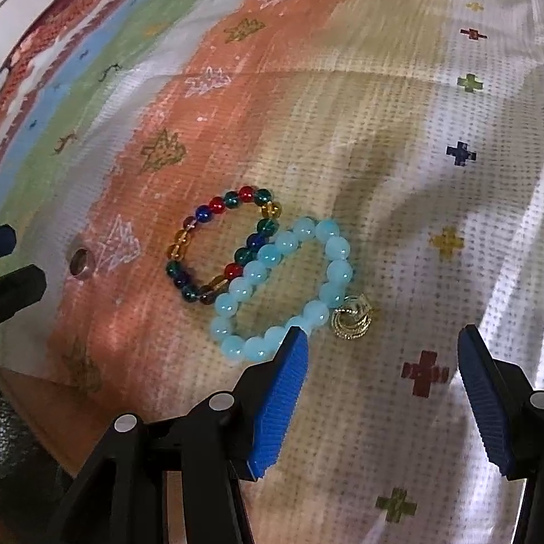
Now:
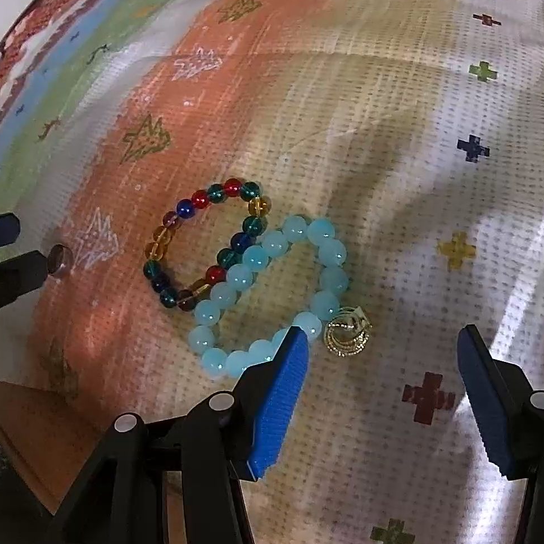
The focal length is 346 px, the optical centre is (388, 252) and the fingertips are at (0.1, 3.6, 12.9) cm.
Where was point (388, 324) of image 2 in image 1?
[387, 309]
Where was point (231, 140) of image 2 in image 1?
[243, 152]
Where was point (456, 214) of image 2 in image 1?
[445, 211]
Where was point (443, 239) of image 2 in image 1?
[435, 233]
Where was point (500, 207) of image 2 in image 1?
[485, 204]
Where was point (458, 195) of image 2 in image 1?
[448, 195]
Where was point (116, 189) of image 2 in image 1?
[136, 197]
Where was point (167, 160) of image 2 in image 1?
[184, 171]
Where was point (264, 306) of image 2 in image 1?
[278, 297]
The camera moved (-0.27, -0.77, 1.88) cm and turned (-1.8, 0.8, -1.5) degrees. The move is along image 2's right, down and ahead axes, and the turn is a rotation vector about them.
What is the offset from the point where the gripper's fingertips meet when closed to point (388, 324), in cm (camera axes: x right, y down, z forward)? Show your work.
Same point in image 1: (387, 309)
Lens distortion: small
With the camera's turn undone = (387, 309) rotated by (1.8, -0.8, 1.5) degrees = (381, 298)
Disparity in y = 298 - 324 = -26 px
Pixels from centre = 298 - 252 = 46 px
Depth = (focal length · move down - pixels from centre · move ahead) / disparity = (346 · (-0.77) - 46 · 1.88) / (-26) = (-266.42 - 86.48) / (-26) = -352.9 / (-26) = 13.6 cm
Right of the camera = (x - centre x) · depth / focal length = (388 - 388) · 13.6 / 346 = 0.0 cm
Down from the camera = (y - centre y) · depth / focal length = (324 - 252) · 13.6 / 346 = 2.8 cm
Offset = (right, down, depth) - fingertips = (0.0, 2.8, 13.6) - (0.1, 3.6, 12.9) = (-0.1, -0.8, 0.7) cm
Between the fingers? maybe
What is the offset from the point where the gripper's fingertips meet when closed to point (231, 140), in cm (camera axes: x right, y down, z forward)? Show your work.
Same point in image 1: (243, 152)
Lens distortion: too large to triangulate
Depth by eye ≈ 16.3 cm
Right of the camera ≈ -8.3 cm
Down from the camera ≈ -5.9 cm
Offset = (right, down, depth) - fingertips = (-8.3, -5.9, 16.3) - (0.1, 3.6, 12.9) = (-8.4, -9.5, 3.4) cm
Between the fingers? no
